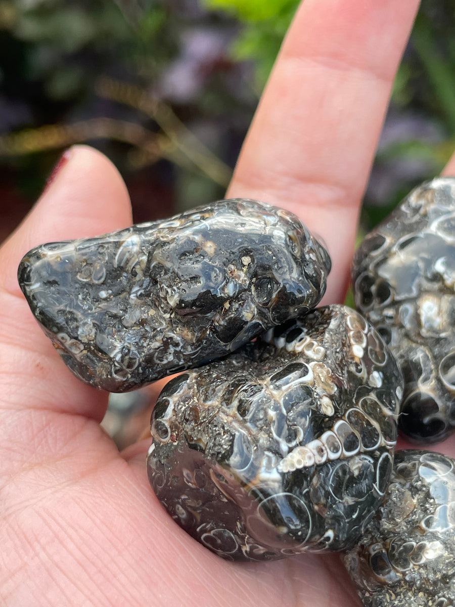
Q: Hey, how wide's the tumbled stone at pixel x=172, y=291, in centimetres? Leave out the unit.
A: 1.9
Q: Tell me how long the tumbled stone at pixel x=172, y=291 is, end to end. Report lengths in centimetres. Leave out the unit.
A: 3.9
